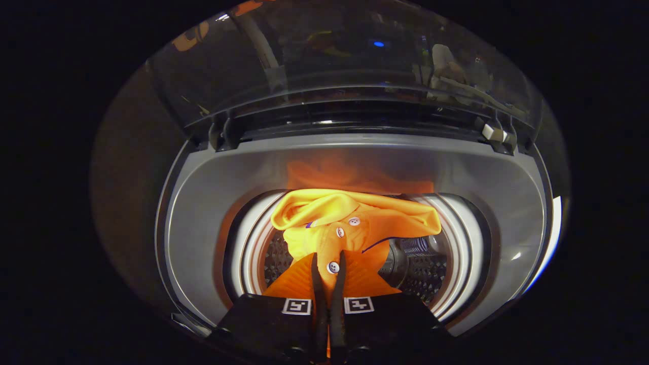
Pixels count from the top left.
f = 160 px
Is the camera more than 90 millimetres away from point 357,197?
Yes.
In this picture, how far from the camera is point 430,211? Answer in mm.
About 157 millimetres.
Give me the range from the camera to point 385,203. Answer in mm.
About 166 millimetres.
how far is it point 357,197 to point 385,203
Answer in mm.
About 32 millimetres.
